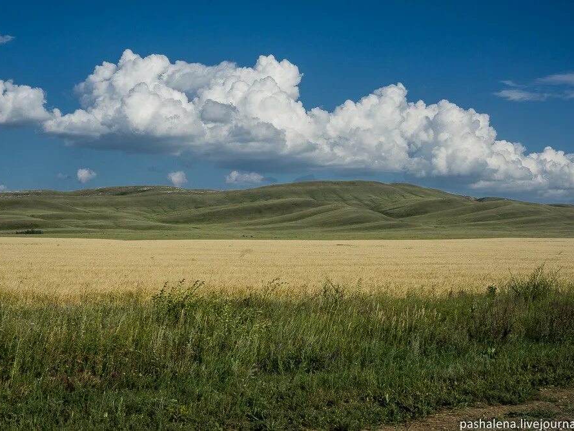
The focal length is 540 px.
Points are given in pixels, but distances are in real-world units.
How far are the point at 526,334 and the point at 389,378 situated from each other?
5518mm

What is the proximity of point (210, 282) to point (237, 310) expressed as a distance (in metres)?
10.3

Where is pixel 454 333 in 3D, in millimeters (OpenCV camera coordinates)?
(3719, 2607, 12001)

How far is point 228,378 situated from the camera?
903 cm

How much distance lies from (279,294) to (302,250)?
1722 inches

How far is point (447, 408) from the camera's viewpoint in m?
8.01

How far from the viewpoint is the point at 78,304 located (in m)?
14.7

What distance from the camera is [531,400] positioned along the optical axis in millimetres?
8368

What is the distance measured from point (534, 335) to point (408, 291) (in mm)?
6579

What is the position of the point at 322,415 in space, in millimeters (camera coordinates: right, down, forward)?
(494, 2779, 7526)

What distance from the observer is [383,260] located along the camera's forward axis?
4361 cm

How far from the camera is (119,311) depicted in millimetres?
12232

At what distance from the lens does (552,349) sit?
11106 mm

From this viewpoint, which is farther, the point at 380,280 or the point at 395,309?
the point at 380,280

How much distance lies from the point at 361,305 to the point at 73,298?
30.9 ft

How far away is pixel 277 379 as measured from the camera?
9100mm

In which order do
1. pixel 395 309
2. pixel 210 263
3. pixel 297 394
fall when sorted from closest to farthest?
1. pixel 297 394
2. pixel 395 309
3. pixel 210 263

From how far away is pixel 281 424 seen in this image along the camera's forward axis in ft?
23.7

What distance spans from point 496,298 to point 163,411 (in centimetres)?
1197

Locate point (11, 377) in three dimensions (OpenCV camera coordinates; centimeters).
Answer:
(-433, 254, 848)

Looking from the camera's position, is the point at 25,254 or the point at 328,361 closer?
the point at 328,361

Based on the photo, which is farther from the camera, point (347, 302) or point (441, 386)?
point (347, 302)

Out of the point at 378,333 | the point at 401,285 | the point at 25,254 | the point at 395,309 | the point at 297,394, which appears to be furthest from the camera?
the point at 25,254
